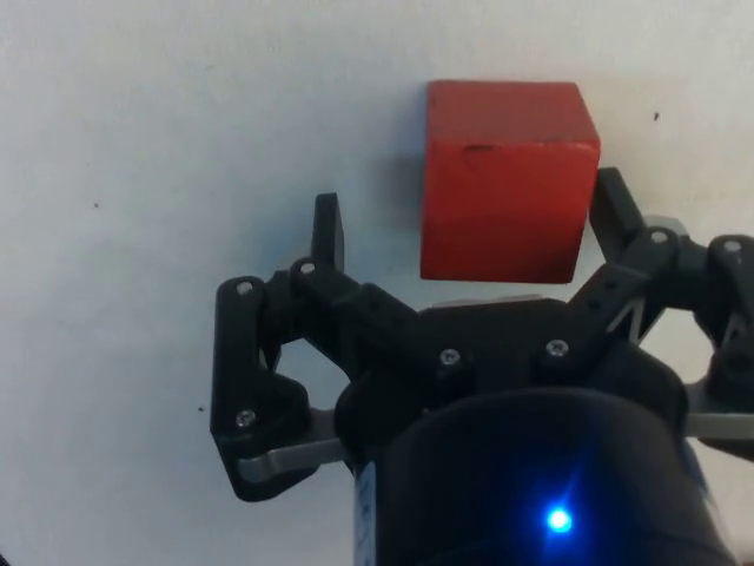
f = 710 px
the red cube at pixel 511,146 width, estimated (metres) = 0.047
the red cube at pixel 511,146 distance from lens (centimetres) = 19.9
